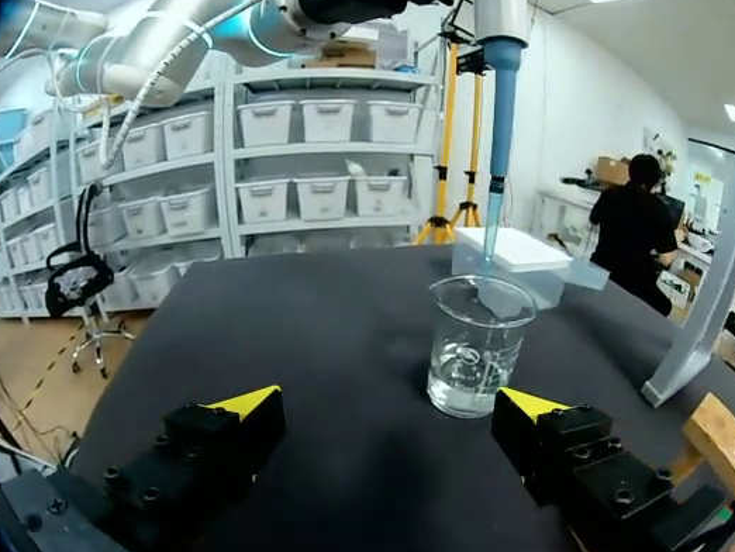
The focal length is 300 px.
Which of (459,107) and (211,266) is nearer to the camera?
(211,266)

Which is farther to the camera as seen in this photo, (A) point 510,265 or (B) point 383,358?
(A) point 510,265

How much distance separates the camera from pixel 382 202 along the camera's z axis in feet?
5.33

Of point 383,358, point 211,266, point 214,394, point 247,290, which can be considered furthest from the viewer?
point 211,266

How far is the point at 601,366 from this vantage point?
206 mm

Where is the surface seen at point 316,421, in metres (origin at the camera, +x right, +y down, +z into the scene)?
(-0.036, 0.097, 0.181)

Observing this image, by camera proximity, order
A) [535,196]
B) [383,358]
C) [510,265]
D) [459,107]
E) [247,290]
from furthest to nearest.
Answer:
[535,196], [459,107], [247,290], [510,265], [383,358]

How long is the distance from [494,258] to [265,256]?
0.35m

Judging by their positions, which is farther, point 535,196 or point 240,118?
point 535,196

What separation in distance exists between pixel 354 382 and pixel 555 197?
2.28 metres

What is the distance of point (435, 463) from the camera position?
0.15m

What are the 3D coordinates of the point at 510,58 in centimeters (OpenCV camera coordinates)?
(7.1, -11.5, 11.1)

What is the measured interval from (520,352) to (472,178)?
167.2cm

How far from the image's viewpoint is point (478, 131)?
5.236ft

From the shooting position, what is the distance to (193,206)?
1356 mm

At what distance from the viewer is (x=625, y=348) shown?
0.22m

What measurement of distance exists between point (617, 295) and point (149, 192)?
2.39 meters

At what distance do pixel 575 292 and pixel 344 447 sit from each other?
0.37 m

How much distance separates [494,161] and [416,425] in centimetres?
17.0

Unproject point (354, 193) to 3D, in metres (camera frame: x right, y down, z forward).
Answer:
(-0.080, -0.469, 1.651)

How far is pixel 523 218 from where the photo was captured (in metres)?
2.39

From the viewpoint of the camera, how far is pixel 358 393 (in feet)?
0.68

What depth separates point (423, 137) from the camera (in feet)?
5.52
